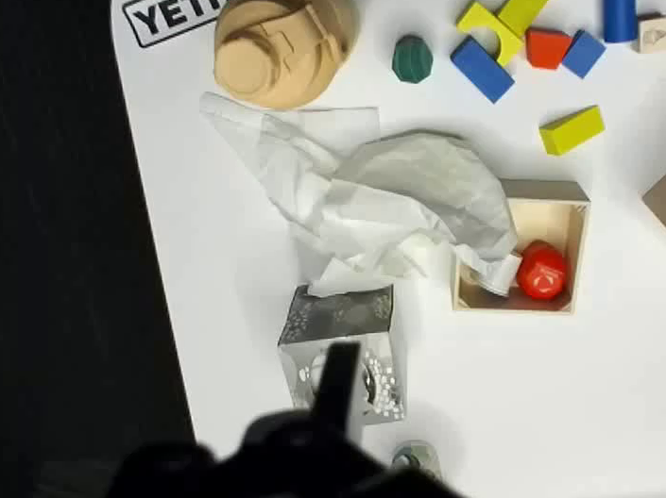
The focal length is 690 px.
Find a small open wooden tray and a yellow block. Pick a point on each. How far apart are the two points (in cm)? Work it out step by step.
Small open wooden tray: pixel (575, 231), depth ≈ 72.4 cm
Yellow block: pixel (572, 130), depth ≈ 70.6 cm
Gap across the image ≈ 10.2 cm
Depth gap = 72.4 - 70.6 = 1.8 cm
Distance = √(gap across the image² + depth gap²) = √(10.2² + 1.8²) = 10.4 cm
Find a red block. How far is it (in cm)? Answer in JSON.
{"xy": [547, 47], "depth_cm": 65.1}
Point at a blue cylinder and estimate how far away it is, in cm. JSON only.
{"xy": [618, 7], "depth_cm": 64.0}
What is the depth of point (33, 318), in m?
1.674
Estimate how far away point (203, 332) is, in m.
0.829
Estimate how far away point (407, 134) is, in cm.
71.7
